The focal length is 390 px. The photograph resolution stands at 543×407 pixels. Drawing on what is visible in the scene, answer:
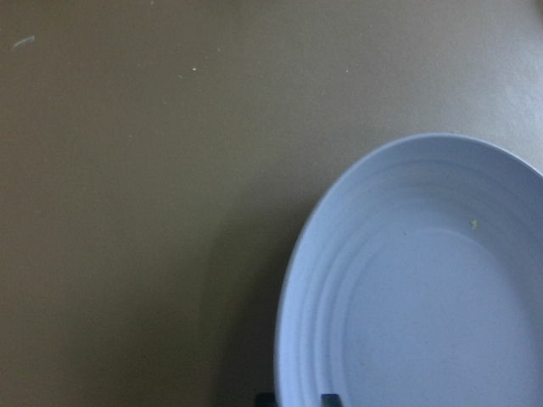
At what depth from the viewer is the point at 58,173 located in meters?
0.168

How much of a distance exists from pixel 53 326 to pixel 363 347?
13.8 cm

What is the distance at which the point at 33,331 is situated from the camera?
0.152 meters

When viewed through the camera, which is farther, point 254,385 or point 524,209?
point 524,209

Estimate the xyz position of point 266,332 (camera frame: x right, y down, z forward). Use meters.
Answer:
(-0.002, 0.060, 0.185)

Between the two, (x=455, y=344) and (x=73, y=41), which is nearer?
(x=73, y=41)

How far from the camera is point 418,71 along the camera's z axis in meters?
0.262

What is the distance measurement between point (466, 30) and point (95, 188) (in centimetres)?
27.9

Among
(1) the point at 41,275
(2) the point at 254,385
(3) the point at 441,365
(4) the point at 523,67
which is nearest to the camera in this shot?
(1) the point at 41,275

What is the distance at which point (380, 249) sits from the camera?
205 millimetres

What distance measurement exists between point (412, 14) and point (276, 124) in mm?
143

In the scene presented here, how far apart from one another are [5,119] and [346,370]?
0.617 ft

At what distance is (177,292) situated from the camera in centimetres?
17.5

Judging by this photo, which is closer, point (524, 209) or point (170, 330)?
point (170, 330)

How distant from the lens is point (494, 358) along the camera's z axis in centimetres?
21.8

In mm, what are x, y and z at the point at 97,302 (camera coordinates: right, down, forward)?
(-72, 40, 162)

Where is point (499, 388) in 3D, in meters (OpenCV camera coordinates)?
(0.125, 0.100, 0.215)

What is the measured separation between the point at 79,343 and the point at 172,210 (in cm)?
6.6

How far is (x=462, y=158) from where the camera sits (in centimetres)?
20.9

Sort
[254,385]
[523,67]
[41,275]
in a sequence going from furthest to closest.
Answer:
1. [523,67]
2. [254,385]
3. [41,275]

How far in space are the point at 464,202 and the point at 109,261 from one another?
0.185 metres

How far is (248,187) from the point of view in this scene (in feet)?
0.651

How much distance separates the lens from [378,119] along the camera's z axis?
0.787 feet
